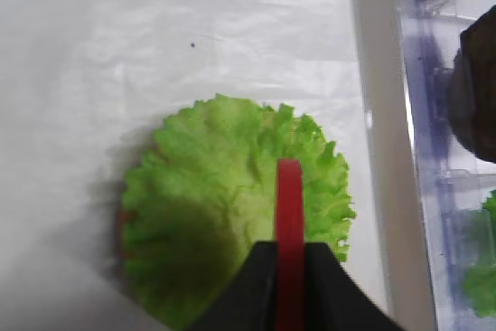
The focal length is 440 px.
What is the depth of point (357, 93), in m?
0.27
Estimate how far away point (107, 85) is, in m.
0.20
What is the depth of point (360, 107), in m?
0.27
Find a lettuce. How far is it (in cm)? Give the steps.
Pixel: (200, 194)
Edges: (122, 244), (335, 153)
Apparent span = √((335 − 122)² + (244 − 153)²) = 232 px
Physical span ≈ 11.0 cm
Depth = focal length × physical span ÷ apparent span = 440 × 11.0 ÷ 232 = 20.9 cm
